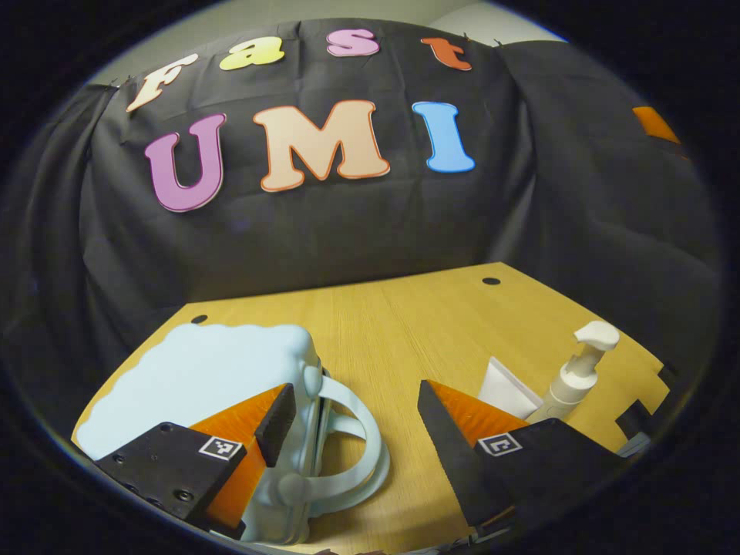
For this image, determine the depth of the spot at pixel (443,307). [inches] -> 20.8 inches
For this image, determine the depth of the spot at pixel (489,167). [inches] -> 25.8 inches
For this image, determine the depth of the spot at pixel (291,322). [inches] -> 21.0 inches
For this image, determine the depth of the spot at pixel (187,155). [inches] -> 18.5 inches
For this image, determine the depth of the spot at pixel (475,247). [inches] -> 29.8 inches
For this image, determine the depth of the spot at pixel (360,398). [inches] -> 12.1 inches
